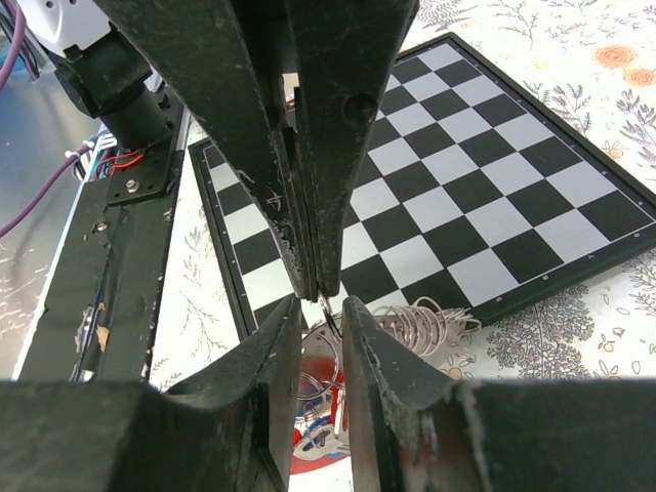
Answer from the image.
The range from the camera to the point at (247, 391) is 7.1 cm.
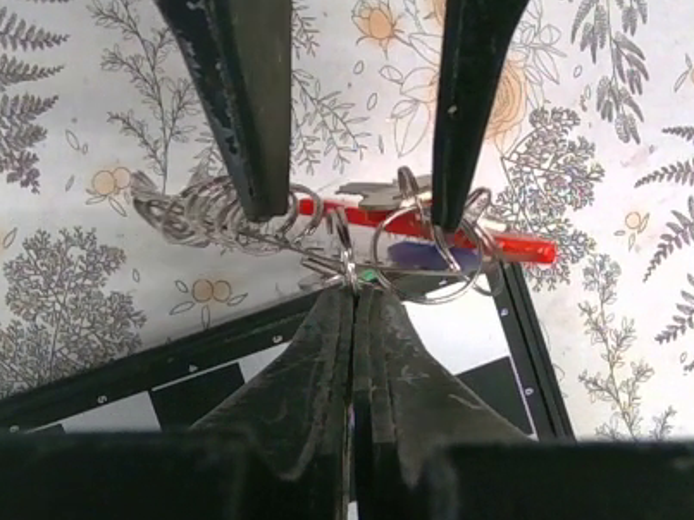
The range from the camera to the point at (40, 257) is 31.4 cm.
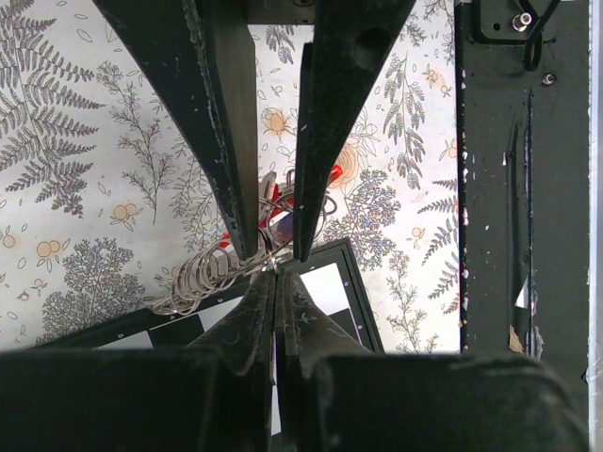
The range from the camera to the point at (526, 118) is 35.1 cm.
